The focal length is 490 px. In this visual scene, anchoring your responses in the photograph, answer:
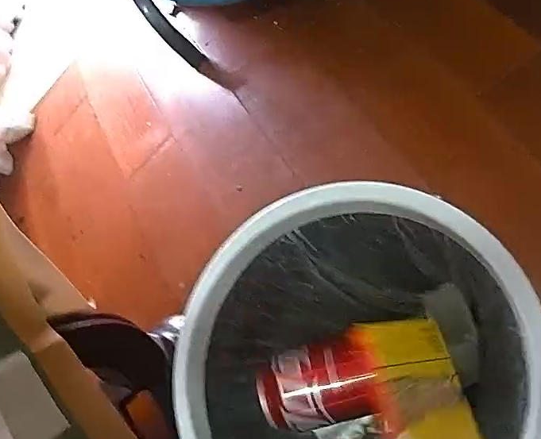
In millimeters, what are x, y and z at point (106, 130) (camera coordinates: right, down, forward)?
(-320, -182, 911)

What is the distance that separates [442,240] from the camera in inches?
11.23

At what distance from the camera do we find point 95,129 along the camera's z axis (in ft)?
3.063

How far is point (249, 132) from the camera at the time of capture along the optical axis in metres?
0.716

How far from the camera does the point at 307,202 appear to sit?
0.302 metres

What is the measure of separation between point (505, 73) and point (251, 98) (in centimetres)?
36.7

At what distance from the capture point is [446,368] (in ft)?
1.126

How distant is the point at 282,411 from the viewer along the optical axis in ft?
1.155

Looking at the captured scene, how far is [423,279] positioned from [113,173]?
650 millimetres

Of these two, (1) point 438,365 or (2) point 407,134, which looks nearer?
(1) point 438,365

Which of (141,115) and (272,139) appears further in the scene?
(141,115)

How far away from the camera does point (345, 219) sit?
1.032ft

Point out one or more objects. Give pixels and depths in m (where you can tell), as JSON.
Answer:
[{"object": "red soda can", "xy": [318, 388]}, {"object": "round white trash bin", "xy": [195, 421], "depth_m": 0.316}]

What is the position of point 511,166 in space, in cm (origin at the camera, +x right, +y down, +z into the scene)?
(26.9, -7.0, 51.0)

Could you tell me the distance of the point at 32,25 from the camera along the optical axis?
1.333 m

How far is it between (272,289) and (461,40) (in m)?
0.448

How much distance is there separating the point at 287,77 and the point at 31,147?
27.04 inches

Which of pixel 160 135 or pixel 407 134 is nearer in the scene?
pixel 407 134
